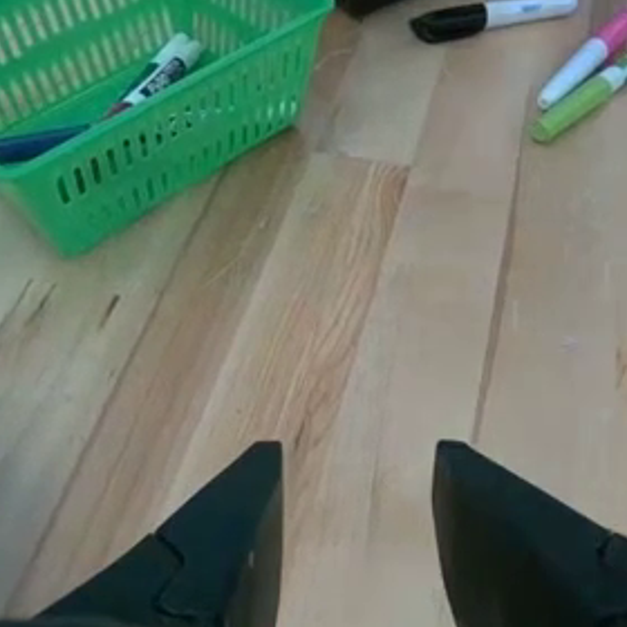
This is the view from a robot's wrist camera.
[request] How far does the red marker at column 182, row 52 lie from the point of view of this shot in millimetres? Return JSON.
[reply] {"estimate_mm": 346}
